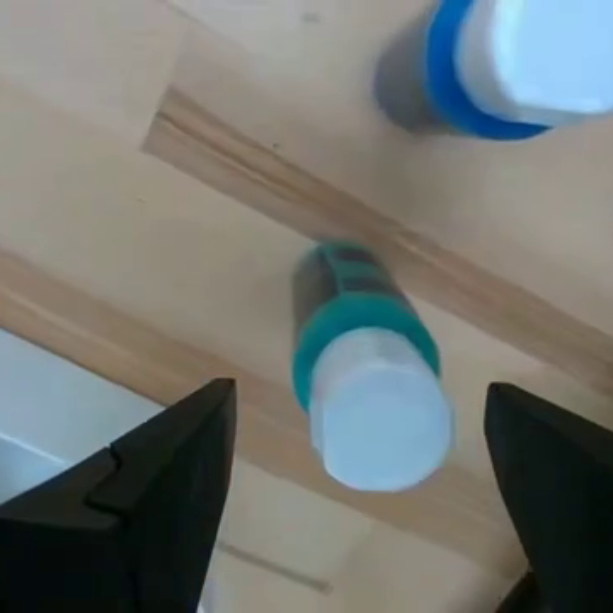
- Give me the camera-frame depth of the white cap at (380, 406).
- Around 10.1 centimetres.
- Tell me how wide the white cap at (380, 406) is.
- Around 2.7 centimetres.
